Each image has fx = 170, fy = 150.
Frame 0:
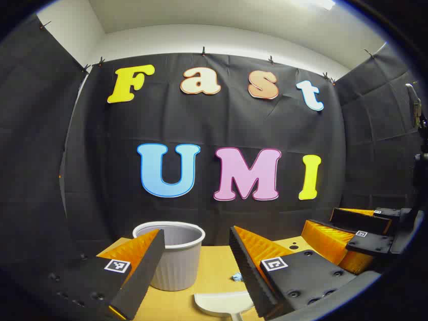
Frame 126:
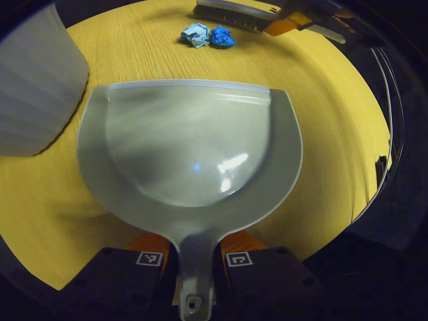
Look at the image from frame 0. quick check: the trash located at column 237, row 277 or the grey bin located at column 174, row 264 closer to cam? the grey bin
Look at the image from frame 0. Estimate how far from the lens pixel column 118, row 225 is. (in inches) ~28.9 inches
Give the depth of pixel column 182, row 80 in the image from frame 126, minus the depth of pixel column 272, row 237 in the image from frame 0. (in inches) -26.9 inches
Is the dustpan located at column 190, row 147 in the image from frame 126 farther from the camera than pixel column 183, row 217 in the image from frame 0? no
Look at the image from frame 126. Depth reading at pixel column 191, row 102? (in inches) ~5.8 inches
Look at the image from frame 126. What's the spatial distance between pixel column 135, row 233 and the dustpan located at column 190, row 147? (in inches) ~4.7 inches
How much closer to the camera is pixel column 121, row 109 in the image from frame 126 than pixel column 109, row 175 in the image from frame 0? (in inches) 24.6 inches
